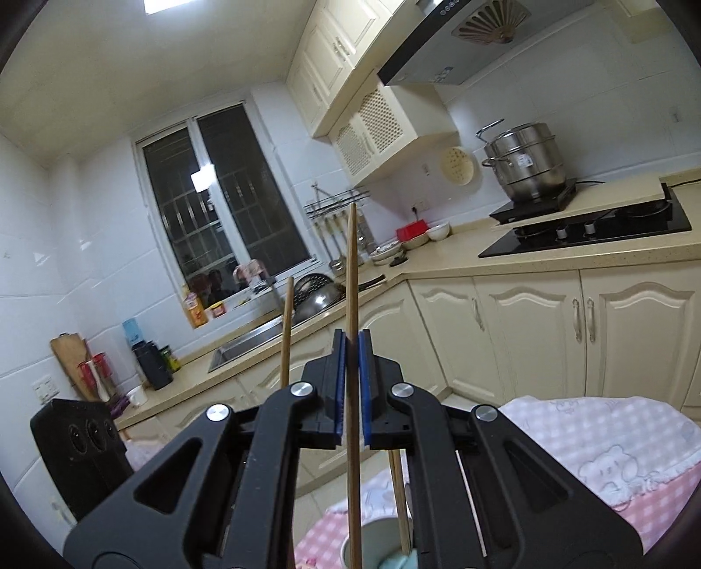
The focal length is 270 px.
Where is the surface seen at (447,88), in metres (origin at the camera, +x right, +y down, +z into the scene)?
(0.496, -0.949, 1.119)

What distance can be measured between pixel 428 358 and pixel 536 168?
1010mm

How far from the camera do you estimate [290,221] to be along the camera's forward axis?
1.73 meters

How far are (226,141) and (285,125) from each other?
0.42 m

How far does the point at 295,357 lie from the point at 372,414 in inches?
40.56

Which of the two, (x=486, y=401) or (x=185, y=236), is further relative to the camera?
(x=185, y=236)

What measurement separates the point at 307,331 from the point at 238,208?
1.00m

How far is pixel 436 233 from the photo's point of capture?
1.61m

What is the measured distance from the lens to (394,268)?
142.1cm

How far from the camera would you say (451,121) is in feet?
3.95

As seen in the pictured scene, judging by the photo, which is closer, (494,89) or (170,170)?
(494,89)

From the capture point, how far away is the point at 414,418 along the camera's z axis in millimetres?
68

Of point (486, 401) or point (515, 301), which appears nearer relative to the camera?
point (515, 301)

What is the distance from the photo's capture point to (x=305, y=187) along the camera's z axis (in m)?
1.69

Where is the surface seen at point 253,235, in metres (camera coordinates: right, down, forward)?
(-0.633, -0.215, 1.628)

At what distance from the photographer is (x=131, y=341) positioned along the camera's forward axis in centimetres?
108.6

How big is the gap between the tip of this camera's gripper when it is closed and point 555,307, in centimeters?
75.7

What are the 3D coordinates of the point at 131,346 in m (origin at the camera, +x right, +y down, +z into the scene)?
(-1.241, 0.431, 1.089)

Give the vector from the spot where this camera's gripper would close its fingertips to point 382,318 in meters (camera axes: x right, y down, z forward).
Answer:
(0.129, 0.183, 1.063)

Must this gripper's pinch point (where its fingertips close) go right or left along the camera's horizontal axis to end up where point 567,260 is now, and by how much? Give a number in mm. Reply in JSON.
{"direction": "right", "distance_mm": 541}

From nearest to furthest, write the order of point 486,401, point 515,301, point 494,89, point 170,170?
point 515,301
point 494,89
point 486,401
point 170,170

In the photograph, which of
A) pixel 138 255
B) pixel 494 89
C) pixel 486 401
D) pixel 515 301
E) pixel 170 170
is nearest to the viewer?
pixel 515 301

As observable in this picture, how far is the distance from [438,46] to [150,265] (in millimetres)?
1767

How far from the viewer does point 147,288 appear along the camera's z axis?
4.071ft

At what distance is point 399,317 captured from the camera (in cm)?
122.6

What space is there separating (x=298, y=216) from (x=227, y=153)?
67.5 centimetres

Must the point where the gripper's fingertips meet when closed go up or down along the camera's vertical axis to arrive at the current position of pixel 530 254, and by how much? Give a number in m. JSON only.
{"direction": "up", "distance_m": 0.081}
